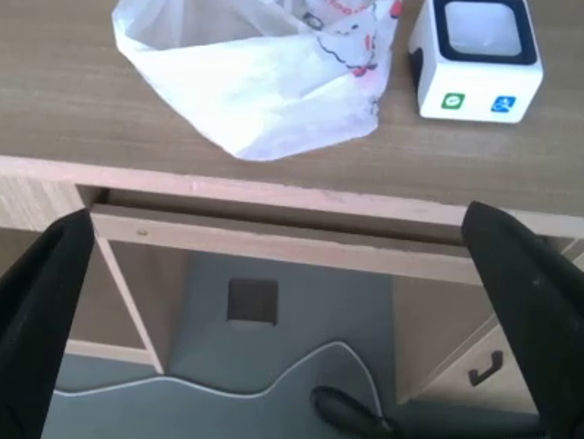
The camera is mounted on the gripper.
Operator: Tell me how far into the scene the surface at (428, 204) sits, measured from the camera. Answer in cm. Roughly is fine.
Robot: I'd say 43 cm.
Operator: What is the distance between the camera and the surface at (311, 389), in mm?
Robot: Close to 1018 mm.
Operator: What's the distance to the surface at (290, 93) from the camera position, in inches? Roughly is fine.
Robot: Around 16 in.
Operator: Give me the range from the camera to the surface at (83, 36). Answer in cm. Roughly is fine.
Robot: Roughly 52 cm.
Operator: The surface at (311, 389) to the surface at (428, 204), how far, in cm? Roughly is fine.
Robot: Close to 70 cm.
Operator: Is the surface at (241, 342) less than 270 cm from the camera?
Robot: Yep.
